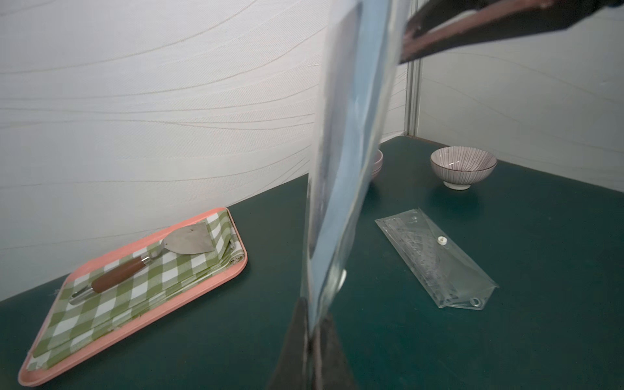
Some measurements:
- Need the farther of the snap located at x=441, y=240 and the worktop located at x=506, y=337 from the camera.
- the snap
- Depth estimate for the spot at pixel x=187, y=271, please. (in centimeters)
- 37.7 centimeters
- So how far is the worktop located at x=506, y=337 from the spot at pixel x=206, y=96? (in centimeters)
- 58.6 centimeters
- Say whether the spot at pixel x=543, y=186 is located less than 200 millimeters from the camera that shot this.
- no
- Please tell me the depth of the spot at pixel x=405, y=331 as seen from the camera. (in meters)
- 0.257 meters
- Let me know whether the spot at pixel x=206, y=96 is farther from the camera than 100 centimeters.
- no
